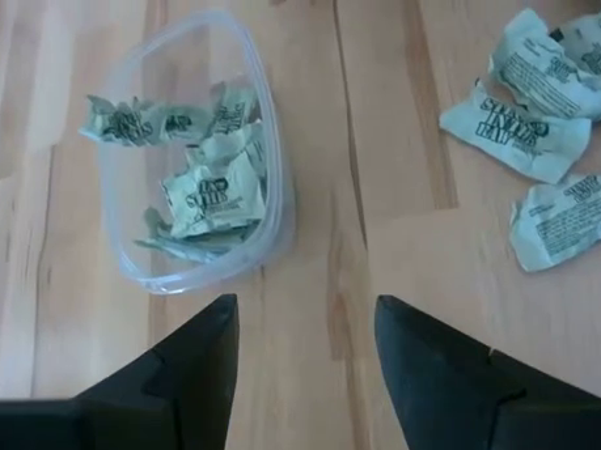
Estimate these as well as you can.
1. How far does the arm still need to advance before the fingertips are even with the green-and-white Stevia packet seen at (561, 92)?
Around 88 mm
2. To aim straight at the green-and-white Stevia packet seen at (561, 92), how far up or down in the gripper frame should the gripper travel?
54 mm up
3. What's the horizontal offset of the green-and-white Stevia packet seen at (561, 92) from the tool tip in this view?
110 mm to the right
